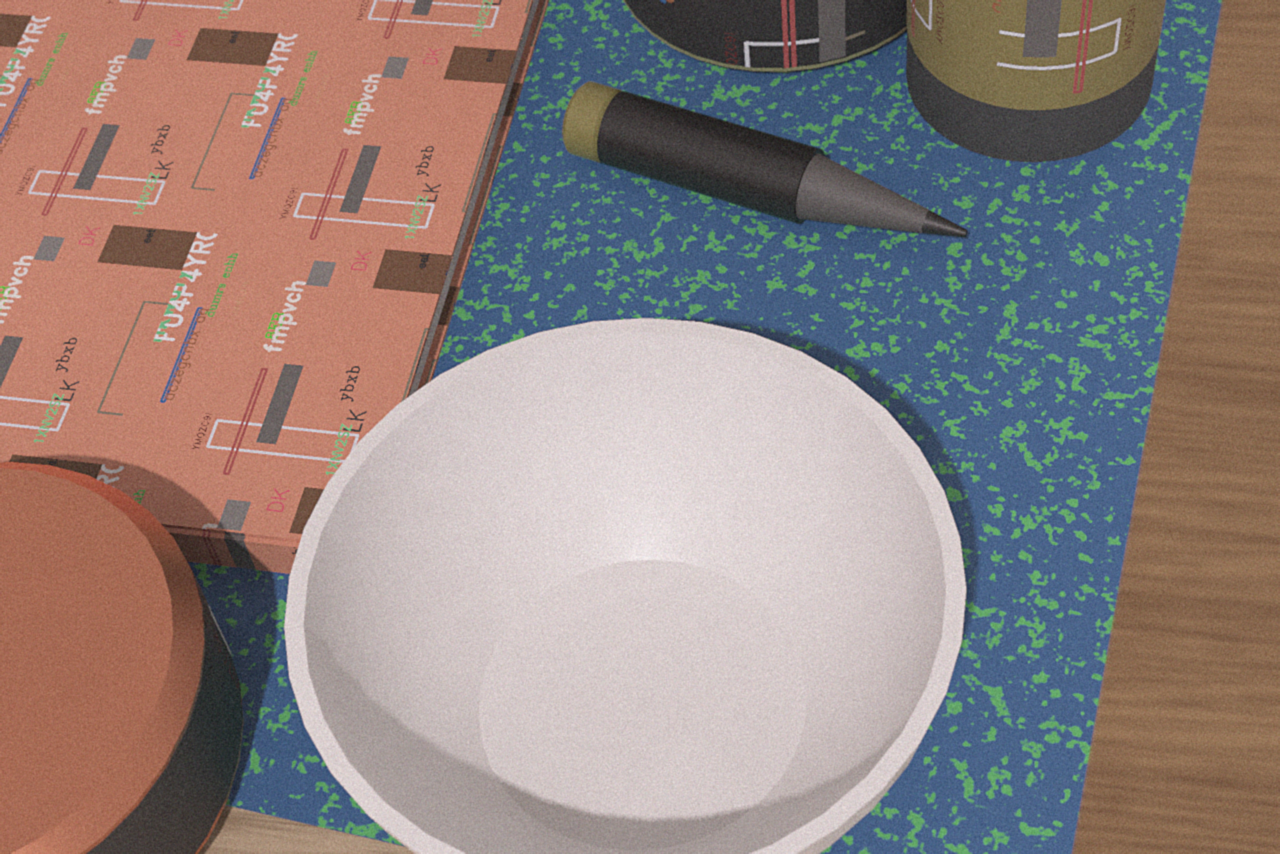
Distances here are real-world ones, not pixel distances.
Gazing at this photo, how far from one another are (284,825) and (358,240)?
0.397 feet

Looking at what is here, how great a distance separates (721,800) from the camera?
347mm

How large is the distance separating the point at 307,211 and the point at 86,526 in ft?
0.318

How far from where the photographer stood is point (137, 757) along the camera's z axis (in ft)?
1.074

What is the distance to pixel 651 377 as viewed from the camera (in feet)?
1.199

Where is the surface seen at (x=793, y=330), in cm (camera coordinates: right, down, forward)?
(3.0, -1.9, 40.9)

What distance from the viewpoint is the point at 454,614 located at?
0.365 meters

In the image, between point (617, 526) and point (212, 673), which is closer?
point (212, 673)

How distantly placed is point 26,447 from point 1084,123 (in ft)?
0.705

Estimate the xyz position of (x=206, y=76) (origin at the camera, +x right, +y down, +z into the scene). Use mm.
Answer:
(-92, -75, 450)

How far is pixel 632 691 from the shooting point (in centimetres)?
36.1

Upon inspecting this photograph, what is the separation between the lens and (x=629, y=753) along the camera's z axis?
1.161ft

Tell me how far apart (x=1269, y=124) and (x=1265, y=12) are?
0.100 m

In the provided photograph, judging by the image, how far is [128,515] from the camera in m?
0.354

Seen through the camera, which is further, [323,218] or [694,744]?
[323,218]

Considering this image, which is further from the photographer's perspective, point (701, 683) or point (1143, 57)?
point (1143, 57)

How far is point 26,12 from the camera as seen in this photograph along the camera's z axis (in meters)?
0.468
